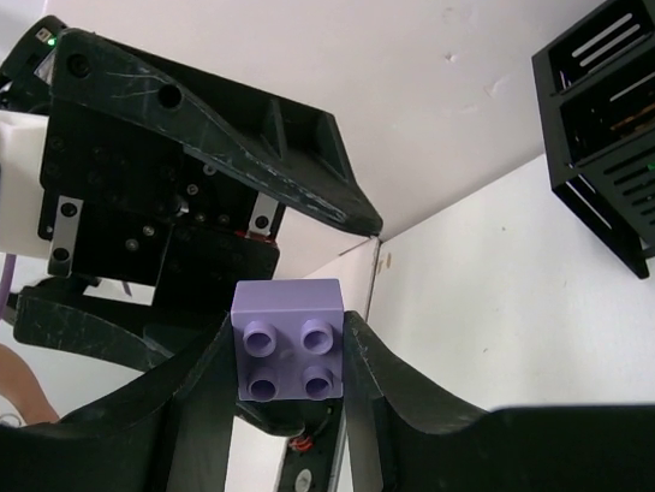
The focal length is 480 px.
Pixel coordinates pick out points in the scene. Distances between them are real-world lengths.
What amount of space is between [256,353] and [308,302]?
20 mm

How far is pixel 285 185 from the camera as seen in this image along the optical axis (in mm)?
140

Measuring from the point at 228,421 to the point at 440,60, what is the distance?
1.632 ft

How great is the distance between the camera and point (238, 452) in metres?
0.746

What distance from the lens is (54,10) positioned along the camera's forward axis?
1.887 feet

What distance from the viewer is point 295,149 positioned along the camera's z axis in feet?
0.593

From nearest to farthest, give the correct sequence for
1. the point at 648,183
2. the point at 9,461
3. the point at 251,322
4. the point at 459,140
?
1. the point at 9,461
2. the point at 251,322
3. the point at 648,183
4. the point at 459,140

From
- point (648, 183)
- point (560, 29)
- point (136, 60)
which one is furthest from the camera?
point (560, 29)

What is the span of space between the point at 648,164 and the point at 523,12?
230 mm

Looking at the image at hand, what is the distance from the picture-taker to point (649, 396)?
1.109 ft

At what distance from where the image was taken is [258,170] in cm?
14.4

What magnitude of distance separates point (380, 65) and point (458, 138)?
0.135 m

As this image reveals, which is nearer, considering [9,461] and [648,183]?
[9,461]

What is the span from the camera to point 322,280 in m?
0.146

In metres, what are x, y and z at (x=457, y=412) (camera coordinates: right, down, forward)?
(0.020, 0.025, 0.072)

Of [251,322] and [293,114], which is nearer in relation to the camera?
[251,322]

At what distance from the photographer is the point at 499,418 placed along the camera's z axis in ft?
0.112

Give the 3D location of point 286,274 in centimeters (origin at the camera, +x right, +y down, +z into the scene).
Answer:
(-8.0, 5.6, 91.8)

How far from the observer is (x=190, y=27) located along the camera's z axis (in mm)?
553

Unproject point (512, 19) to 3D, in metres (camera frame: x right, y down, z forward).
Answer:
(0.182, -0.222, 0.478)

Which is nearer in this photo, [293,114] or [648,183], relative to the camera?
[293,114]

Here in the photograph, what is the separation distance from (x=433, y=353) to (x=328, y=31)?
37.3cm

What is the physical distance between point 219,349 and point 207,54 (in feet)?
1.793
